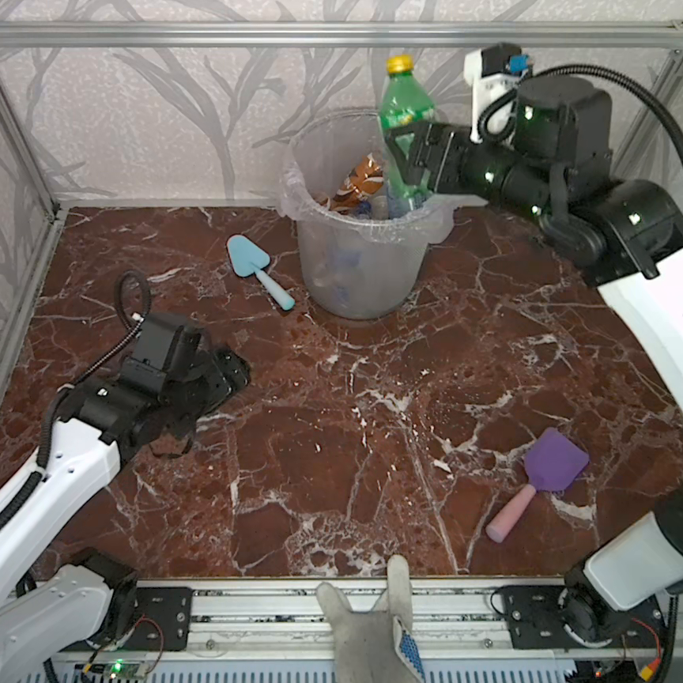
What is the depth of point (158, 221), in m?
1.221
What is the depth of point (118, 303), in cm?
72.9
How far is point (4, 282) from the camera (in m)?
1.120
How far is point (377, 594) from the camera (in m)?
0.784
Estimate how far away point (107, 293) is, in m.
1.101
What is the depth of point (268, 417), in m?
0.937
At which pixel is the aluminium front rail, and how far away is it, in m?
(237, 613), 0.768 m
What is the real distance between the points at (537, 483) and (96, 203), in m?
0.999
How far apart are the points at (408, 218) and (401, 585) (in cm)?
49.4
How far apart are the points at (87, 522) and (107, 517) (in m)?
0.028
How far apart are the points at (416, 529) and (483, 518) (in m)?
0.100
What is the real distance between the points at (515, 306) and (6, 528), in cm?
89.7
